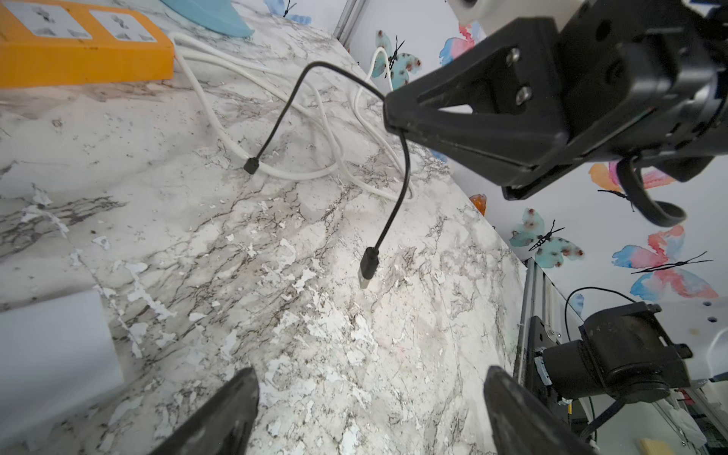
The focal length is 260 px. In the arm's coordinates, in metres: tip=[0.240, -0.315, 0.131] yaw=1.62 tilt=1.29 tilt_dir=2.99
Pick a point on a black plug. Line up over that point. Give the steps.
Black plug: at (251, 165)
Going straight down, the gripper lands at: (266, 425)
Offset right in the picture ≈ -0.075 m
Offset up in the picture ≈ 0.197 m
Picture right, in the arm's axes = (cos(yaw), sin(yaw)) = (cos(1.62), sin(1.62)) = (-0.049, 0.999)
Picture up, in the arm's axes = (-sin(yaw), cos(yaw)) = (-0.999, -0.049)
Move = offset right · picture right + offset up · picture up = -0.075 · (-0.049, 0.999) + 0.197 · (-0.999, -0.049) = (-0.193, -0.085) m
New position = tip + move = (0.240, -0.315) + (-0.193, -0.085) = (0.047, -0.400) m
Distance to move = √((-0.193)² + (-0.085)²) = 0.211 m
Lined up before the move (within 0.02 m)? 0.211 ≥ 0.02, so no
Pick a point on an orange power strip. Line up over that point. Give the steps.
Orange power strip: at (66, 43)
Going straight down, the gripper lands at: (266, 425)
Offset right in the picture ≈ -0.217 m
Offset up in the picture ≈ 0.199 m
Picture right, in the arm's axes = (cos(yaw), sin(yaw)) = (cos(1.62), sin(1.62)) = (-0.049, 0.999)
Picture up, in the arm's axes = (-sin(yaw), cos(yaw)) = (-0.999, -0.049)
Move = offset right · picture right + offset up · picture up = -0.217 · (-0.049, 0.999) + 0.199 · (-0.999, -0.049) = (-0.188, -0.227) m
New position = tip + move = (0.240, -0.315) + (-0.188, -0.227) = (0.052, -0.542) m
Distance to move = √((-0.188)² + (-0.227)²) = 0.295 m
Lined up before the move (within 0.02 m)? 0.295 ≥ 0.02, so no
